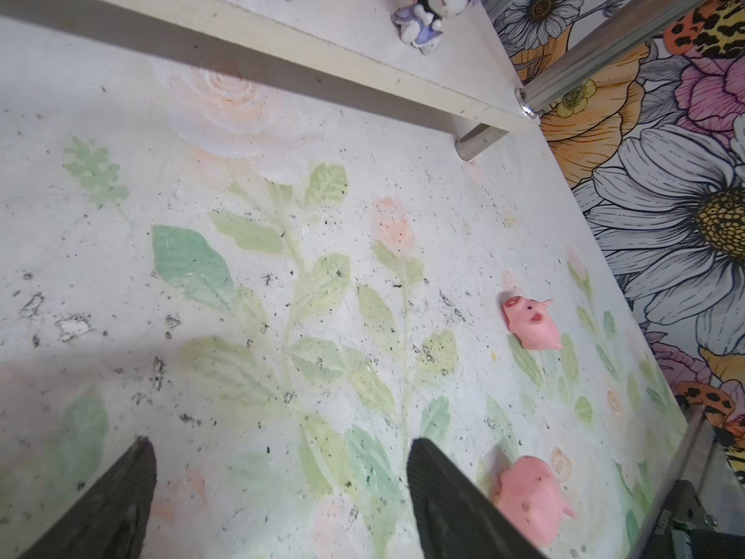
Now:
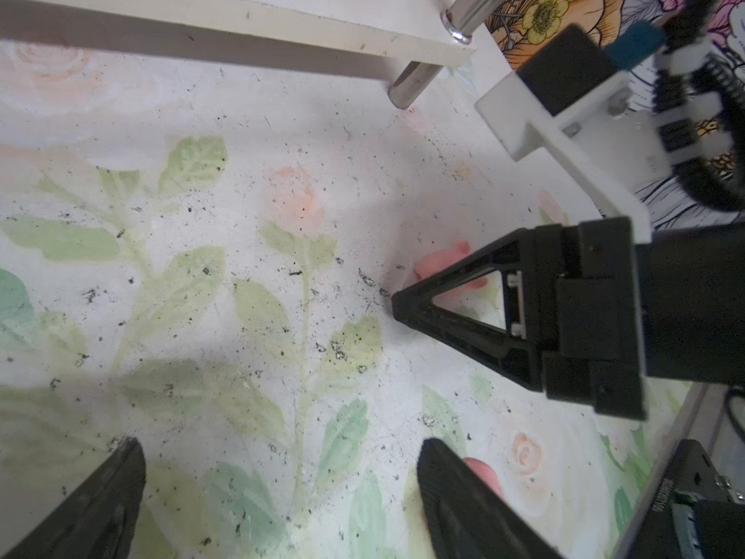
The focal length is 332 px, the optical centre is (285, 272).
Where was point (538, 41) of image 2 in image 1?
[566, 115]
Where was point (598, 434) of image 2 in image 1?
[613, 461]
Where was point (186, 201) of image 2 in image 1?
[323, 215]
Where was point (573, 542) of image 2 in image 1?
[596, 545]
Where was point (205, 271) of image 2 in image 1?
[338, 274]
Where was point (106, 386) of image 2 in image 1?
[280, 351]
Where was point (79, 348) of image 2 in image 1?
[262, 319]
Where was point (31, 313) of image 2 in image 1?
[232, 286]
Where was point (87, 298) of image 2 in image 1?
[265, 281]
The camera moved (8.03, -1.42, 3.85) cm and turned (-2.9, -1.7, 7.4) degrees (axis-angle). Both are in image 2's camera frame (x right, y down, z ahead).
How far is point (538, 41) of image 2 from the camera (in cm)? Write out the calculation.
Match in image 1: (566, 115)
Lens distortion: small, but non-square pixels can throw off triangulation
Estimated depth ≈ 51.6 cm
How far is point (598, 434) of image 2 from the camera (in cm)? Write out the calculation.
Match in image 1: (613, 461)
Lens distortion: small, but non-square pixels can throw off triangulation
Estimated depth ≈ 26.5 cm
